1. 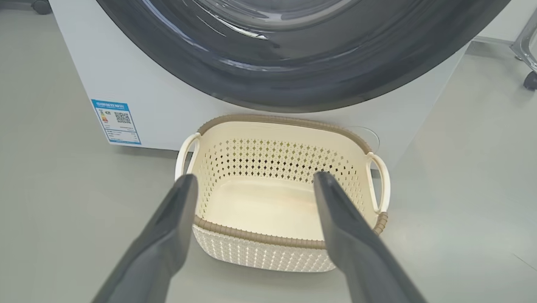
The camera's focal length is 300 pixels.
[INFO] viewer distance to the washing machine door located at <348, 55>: 14.8 inches
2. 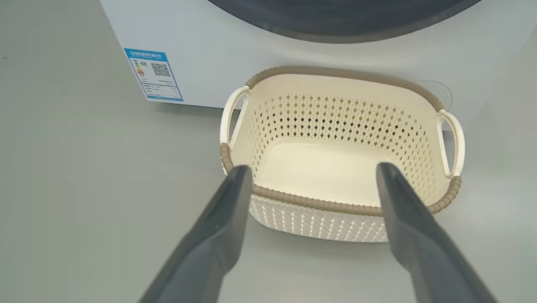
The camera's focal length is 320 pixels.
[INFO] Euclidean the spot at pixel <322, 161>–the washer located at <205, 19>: 11.4 inches
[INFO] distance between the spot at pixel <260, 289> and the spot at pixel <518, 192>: 18.2 inches
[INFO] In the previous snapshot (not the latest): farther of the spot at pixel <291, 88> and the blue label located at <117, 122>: the blue label located at <117, 122>
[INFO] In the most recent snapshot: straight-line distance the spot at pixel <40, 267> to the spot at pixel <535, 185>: 30.9 inches
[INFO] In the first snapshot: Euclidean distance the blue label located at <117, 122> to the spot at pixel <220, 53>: 10.8 inches
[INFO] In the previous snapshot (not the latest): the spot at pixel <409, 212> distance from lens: 23.5 inches
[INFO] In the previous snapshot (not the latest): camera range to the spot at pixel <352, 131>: 21.2 inches
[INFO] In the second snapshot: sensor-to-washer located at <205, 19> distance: 17.3 inches
